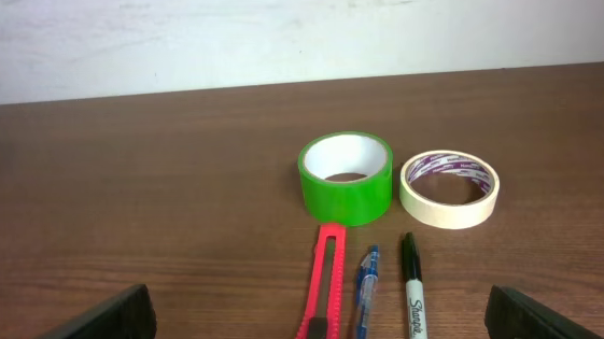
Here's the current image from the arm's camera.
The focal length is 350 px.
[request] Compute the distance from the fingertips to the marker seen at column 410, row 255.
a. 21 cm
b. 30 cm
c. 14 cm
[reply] a
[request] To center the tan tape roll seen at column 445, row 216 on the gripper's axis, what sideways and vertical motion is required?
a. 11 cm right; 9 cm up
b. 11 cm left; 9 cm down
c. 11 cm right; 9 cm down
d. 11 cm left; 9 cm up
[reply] c
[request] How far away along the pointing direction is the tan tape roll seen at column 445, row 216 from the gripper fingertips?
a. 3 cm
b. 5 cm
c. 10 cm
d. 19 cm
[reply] d
